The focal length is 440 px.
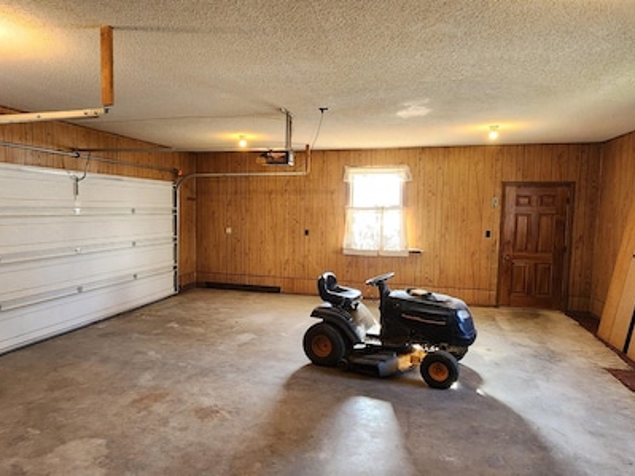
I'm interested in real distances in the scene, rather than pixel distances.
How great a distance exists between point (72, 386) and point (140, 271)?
2977 millimetres

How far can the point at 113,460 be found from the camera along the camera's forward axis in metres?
2.45

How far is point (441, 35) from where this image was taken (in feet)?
8.25

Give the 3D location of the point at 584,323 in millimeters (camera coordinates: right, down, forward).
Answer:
(3389, 1098, 5870)

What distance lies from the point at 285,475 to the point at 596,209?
597 centimetres

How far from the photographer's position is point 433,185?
6877 mm

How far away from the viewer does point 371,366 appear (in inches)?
150

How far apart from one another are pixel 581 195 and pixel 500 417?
450 cm

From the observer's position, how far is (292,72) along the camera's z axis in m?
3.16

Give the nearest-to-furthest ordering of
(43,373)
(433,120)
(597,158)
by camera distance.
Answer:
1. (43,373)
2. (433,120)
3. (597,158)

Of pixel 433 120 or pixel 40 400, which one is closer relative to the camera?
pixel 40 400

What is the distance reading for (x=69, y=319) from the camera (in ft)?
16.2

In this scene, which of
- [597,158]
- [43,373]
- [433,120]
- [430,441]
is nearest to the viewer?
[430,441]

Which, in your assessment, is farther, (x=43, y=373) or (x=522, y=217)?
(x=522, y=217)

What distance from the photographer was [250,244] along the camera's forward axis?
25.2 feet

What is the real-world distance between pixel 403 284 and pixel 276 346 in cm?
310

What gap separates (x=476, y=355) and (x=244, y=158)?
195 inches

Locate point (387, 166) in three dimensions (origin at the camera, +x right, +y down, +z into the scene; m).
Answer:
(1.08, -1.13, 7.00)

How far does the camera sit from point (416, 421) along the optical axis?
3.08 m

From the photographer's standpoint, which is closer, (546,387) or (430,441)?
(430,441)

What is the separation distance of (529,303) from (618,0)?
5.34 meters

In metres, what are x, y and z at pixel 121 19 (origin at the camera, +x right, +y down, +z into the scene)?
(-1.04, -1.15, 2.23)

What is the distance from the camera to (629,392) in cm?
373
